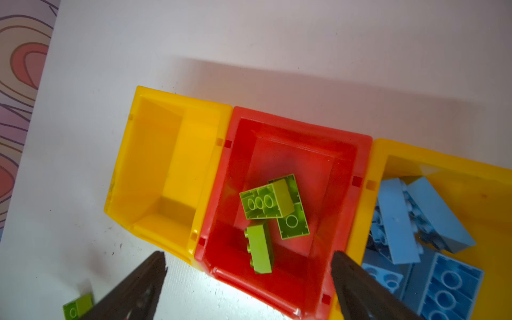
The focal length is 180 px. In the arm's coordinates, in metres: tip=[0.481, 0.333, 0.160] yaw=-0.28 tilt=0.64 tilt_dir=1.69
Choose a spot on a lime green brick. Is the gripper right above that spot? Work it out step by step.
Lime green brick: at (267, 202)
Spot straight below the gripper: (275, 214)
Offset right in the picture ≈ -0.003 m
Offset up in the picture ≈ 0.018 m
Picture right, in the arm's axes = (cos(yaw), sin(yaw)) = (cos(-0.28), sin(-0.28)) = (0.961, -0.276)
Picture up, in the arm's axes = (-sin(yaw), cos(yaw)) = (0.276, 0.961)
Move = offset right × picture right + offset up × picture up = -0.003 × (0.961, -0.276) + 0.018 × (0.276, 0.961) = (0.002, 0.018) m
Target = tip + move = (0.481, 0.333) + (0.002, 0.018) = (0.483, 0.351) m
Distance to move = √(0.002² + 0.018²) = 0.018 m
Lined up (within 0.02 m)? 0.018 < 0.02, so yes
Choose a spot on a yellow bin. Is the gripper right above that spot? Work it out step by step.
Yellow bin: at (176, 127)
Spot straight below the gripper: (275, 214)
Offset right in the picture ≈ -0.143 m
Offset up in the picture ≈ 0.115 m
Picture right, in the arm's axes = (cos(yaw), sin(yaw)) = (cos(-0.28), sin(-0.28)) = (0.961, -0.276)
Picture up, in the arm's axes = (-sin(yaw), cos(yaw)) = (0.276, 0.961)
Move = offset right × picture right + offset up × picture up = -0.143 × (0.961, -0.276) + 0.115 × (0.276, 0.961) = (-0.106, 0.150) m
Target = tip + move = (0.481, 0.333) + (-0.106, 0.150) = (0.375, 0.483) m
Distance to move = √((-0.106)² + 0.150²) = 0.184 m
Lined up (within 0.02 m)? 0.184 ≥ 0.02, so no
